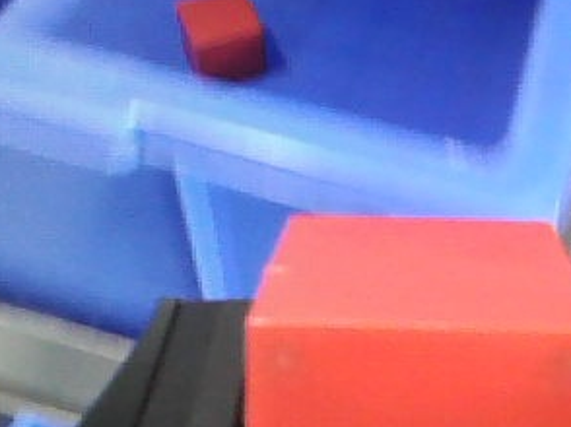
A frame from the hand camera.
Q1. Tell me the distance from the camera to pixel (187, 144). A rough figure will do.
A1. 278mm

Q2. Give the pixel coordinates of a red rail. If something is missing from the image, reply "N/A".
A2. N/A

Q3. Estimate the extra distance from the camera to the dark blue crate @ (356, 142) compared with pixel (360, 420). A rough figure will do. If something is missing from the image, reply "N/A".
A3. 171mm

Q4. Give a pixel on a bright red cube, and its distance along the optical axis in mm. If something is missing from the image, reply "N/A".
A4. (424, 412), 92mm

Q5. How far does the camera sit from pixel (150, 229)? A rough figure will do.
A5. 344mm

